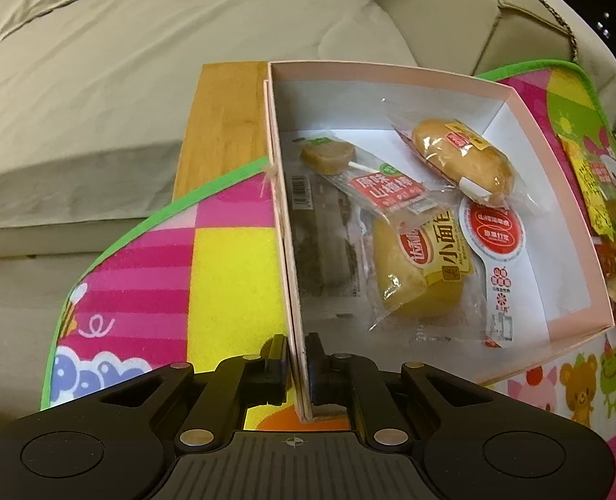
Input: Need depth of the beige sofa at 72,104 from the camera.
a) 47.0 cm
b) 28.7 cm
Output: b
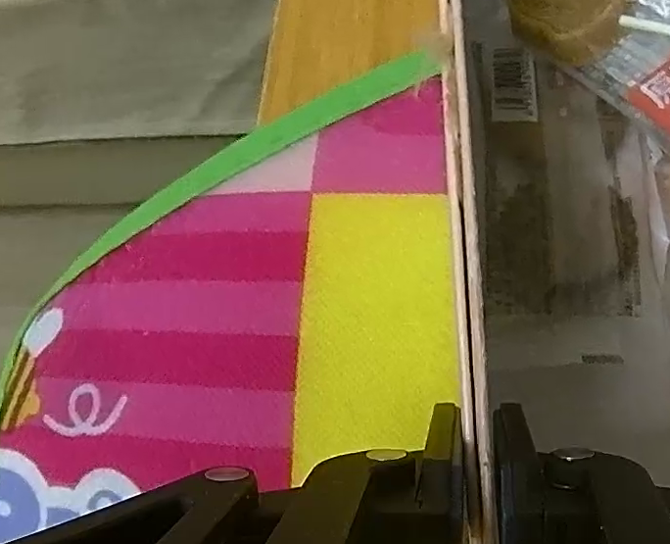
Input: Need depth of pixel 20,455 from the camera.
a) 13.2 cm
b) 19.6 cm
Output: b
